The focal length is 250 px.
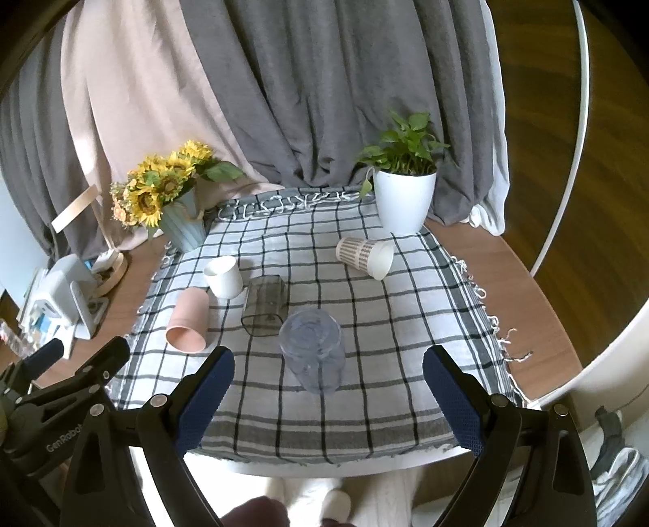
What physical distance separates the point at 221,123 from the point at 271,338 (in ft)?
1.92

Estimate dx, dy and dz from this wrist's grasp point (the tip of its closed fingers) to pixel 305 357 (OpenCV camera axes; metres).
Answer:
(-0.024, 0.041, 0.108)

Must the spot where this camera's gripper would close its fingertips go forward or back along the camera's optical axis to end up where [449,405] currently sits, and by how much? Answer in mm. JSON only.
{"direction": "back", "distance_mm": 48}

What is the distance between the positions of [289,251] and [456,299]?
1.186 feet

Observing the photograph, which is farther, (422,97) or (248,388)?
(422,97)

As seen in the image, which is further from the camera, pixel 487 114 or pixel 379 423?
pixel 487 114

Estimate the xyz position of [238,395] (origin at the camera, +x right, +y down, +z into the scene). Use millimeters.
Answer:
(-134, 173, 326)

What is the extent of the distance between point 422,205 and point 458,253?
135 millimetres

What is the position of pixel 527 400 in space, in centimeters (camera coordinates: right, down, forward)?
(30.1, 18.4, 25.3)

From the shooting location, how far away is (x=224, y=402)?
1.041ft

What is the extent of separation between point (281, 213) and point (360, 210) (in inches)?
8.57

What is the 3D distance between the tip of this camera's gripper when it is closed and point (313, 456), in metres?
0.23

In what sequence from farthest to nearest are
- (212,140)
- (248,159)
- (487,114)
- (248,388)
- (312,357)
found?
(248,159), (212,140), (487,114), (248,388), (312,357)

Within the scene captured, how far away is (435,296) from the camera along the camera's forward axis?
421 millimetres

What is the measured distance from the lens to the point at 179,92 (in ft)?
1.29

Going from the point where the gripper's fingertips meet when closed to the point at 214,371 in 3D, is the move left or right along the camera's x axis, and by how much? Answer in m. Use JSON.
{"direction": "left", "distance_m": 0.049}

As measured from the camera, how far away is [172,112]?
17.31 inches

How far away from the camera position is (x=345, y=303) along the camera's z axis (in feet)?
1.42

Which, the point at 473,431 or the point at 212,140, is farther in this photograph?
the point at 212,140

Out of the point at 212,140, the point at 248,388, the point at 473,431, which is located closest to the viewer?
the point at 473,431

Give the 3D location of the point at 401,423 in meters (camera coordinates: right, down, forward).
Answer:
(0.095, 0.190, 0.277)

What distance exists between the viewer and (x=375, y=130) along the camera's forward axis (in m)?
0.57

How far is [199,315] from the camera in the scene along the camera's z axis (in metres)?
0.38

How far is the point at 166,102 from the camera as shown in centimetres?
41.3

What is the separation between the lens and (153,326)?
1.397 ft

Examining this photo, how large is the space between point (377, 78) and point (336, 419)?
0.66 metres

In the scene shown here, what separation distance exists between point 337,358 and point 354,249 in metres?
0.24
